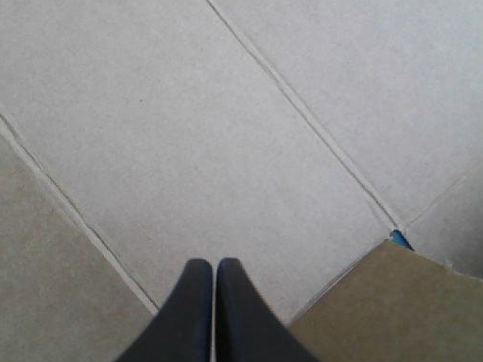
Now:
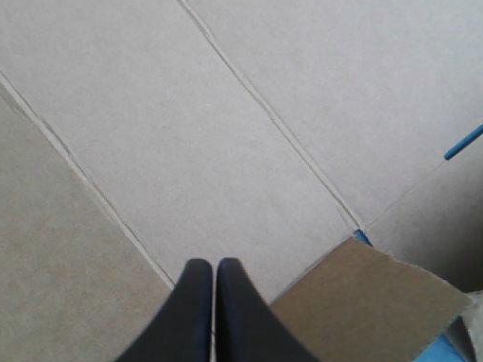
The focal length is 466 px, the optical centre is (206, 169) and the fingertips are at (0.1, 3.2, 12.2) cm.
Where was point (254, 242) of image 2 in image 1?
[261, 249]
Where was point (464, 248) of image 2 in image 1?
out of view
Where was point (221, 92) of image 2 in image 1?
[215, 54]
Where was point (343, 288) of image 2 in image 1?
[383, 310]
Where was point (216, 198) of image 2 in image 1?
[211, 193]
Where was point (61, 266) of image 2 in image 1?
[9, 284]
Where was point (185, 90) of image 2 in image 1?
[168, 52]
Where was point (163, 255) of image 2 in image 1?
[142, 268]
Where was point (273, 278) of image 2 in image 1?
[287, 295]
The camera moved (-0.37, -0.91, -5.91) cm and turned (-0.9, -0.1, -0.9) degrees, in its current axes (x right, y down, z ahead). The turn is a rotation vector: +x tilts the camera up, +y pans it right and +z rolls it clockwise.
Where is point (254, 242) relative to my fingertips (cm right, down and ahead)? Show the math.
Match in image 1: (261, 249)
Lens distortion: small
Corrected for the turn = (261, 249) rotated by (0.9, 0.1, 0.9) degrees = (260, 242)
Disparity in x = 260 - 254 = 6 px, too small to triangulate
Estimated depth ≈ 25.6 cm
Right of the camera = (x - centre x) * depth / focal length = (254 - 206) * 25.6 / 466 = 2.6 cm
Down from the camera = (y - centre y) * depth / focal length = (242 - 169) * 25.6 / 466 = 4.0 cm
From the fingertips = (right, down, depth) - fingertips = (2.6, 4.0, 25.6) - (0.1, 3.2, 12.2) = (2.5, 0.8, 13.4) cm
Would closing now pinch that exact spot? no
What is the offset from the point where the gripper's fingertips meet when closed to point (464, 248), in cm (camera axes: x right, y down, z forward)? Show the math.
Match in image 1: out of view, so can't triangulate
Estimated depth ≈ 25.9 cm
Right of the camera ≈ 14.2 cm
Down from the camera ≈ 4.3 cm
From the fingertips = (right, down, depth) - fingertips = (14.2, 4.3, 25.9) - (0.1, 3.2, 12.2) = (14.1, 1.1, 13.7) cm
Would closing now pinch that exact spot? no
